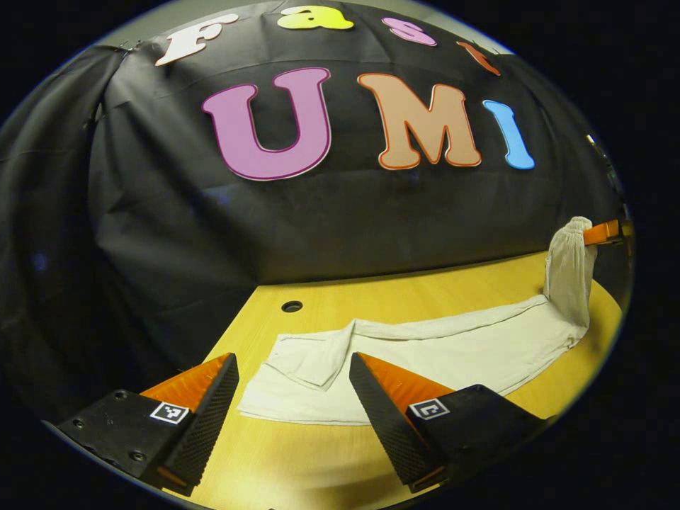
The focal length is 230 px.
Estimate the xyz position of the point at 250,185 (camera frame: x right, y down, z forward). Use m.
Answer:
(-0.211, -0.195, 0.498)

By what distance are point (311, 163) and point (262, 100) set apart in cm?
22.5

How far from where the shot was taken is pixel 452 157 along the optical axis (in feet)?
1.602

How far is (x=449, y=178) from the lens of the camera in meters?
0.515

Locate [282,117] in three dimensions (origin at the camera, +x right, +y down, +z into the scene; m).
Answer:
(-0.113, -0.363, 0.425)

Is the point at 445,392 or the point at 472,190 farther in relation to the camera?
the point at 472,190

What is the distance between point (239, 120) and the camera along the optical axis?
411 mm

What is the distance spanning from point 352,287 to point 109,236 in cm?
78.2

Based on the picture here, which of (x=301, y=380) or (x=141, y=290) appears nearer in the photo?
(x=301, y=380)

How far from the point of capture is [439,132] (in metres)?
0.457

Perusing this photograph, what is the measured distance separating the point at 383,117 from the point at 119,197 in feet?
2.483

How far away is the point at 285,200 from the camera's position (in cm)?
52.4

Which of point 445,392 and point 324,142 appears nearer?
point 445,392

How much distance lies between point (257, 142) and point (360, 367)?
1.756 ft

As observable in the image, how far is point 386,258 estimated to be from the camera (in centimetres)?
62.2

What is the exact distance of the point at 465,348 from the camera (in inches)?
12.30

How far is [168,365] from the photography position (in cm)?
58.4
